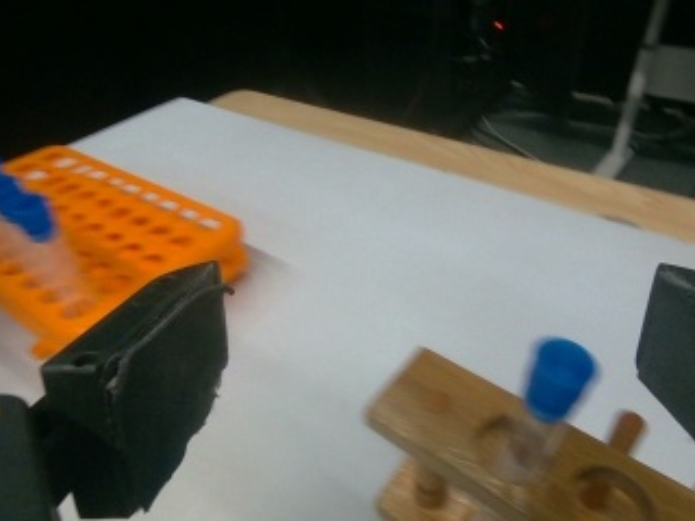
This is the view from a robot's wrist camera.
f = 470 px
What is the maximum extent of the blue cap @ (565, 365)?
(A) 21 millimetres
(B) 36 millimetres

(A) 21 millimetres

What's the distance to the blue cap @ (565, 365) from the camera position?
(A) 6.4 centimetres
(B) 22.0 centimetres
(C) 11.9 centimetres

(C) 11.9 centimetres

